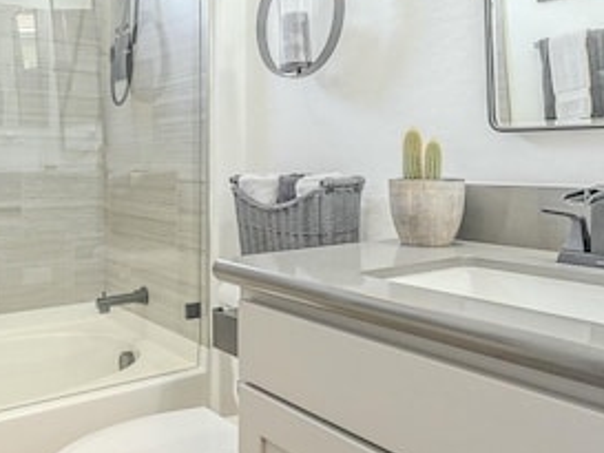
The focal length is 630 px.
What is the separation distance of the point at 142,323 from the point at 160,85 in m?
0.87

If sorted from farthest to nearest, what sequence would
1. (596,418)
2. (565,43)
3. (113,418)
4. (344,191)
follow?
1. (113,418)
2. (344,191)
3. (565,43)
4. (596,418)

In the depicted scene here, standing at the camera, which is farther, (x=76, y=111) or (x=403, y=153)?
(x=76, y=111)

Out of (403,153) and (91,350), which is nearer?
(403,153)

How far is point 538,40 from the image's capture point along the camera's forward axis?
1252 mm

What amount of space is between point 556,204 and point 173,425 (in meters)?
1.04

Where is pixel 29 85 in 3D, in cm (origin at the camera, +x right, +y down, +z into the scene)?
(-96, -50, 214)

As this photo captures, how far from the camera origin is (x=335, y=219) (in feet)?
4.97

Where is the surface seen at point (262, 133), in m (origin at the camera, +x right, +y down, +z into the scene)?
(-0.13, -0.31, 2.04)

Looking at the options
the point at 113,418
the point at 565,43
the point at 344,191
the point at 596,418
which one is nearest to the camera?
the point at 596,418

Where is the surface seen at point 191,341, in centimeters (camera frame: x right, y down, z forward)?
(-39, 39, 224)

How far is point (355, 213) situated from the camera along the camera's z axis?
1547 mm

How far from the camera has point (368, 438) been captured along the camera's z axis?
2.88 ft

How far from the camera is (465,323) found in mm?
711

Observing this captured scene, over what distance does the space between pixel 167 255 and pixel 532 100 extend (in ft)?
4.75

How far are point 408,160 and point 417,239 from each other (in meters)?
0.17

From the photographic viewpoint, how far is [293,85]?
73.8 inches

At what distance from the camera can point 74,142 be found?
2255mm

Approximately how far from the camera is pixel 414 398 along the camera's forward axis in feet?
2.64

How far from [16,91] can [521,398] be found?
197cm

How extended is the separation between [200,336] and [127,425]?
2.11 feet

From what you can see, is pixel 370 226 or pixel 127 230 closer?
pixel 370 226

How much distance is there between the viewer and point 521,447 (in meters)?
0.69
